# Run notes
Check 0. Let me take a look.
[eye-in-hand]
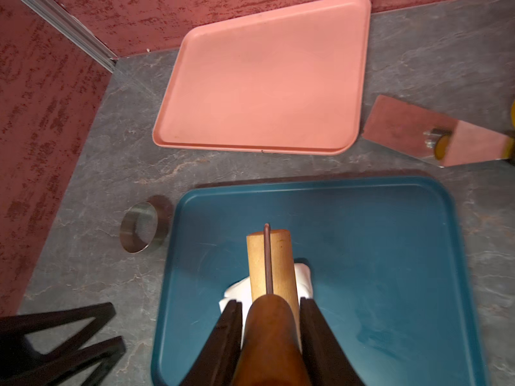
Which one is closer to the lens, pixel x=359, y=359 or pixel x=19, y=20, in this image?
Pixel x=359, y=359
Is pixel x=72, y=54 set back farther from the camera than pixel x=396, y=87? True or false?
True
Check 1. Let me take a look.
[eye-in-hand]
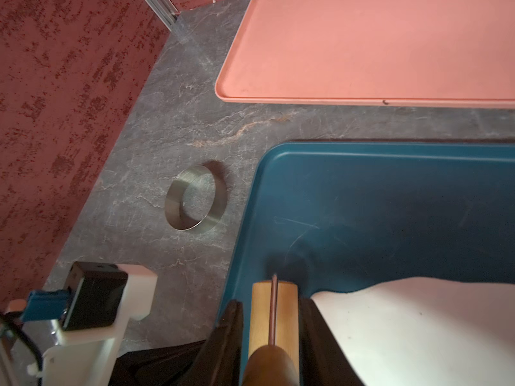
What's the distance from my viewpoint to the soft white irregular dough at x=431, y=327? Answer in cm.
Approximately 14.7 centimetres
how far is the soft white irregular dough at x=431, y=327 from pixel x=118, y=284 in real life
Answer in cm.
Approximately 21.3 centimetres
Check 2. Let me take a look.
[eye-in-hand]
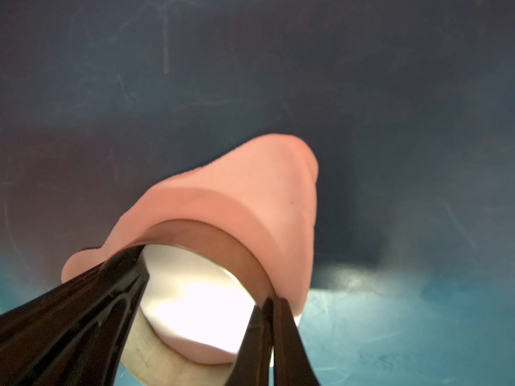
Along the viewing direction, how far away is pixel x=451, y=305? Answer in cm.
Approximately 8.5 centimetres
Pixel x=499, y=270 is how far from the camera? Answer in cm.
Approximately 7.6 centimetres
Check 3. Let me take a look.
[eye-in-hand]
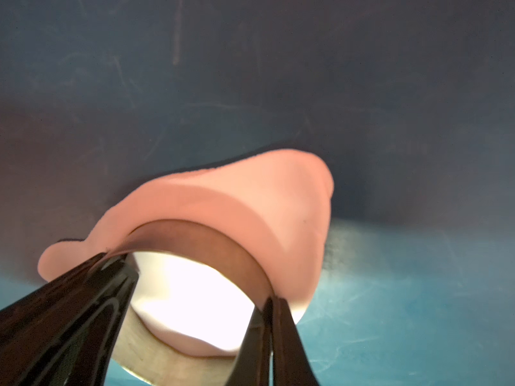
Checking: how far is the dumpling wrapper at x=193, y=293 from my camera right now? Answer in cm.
Approximately 11.0 centimetres
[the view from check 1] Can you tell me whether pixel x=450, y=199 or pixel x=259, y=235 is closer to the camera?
Pixel x=450, y=199
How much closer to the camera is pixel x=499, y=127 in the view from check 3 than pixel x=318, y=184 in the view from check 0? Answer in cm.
22.7 centimetres
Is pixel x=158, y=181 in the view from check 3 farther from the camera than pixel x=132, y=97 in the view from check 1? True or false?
False
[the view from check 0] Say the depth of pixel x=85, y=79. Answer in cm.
Approximately 59.9 centimetres
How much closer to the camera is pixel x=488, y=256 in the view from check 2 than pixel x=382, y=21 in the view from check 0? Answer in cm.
25.0 centimetres
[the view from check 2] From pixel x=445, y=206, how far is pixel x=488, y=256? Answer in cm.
Approximately 2.5 centimetres
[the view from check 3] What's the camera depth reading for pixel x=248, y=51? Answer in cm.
Approximately 7.1 centimetres
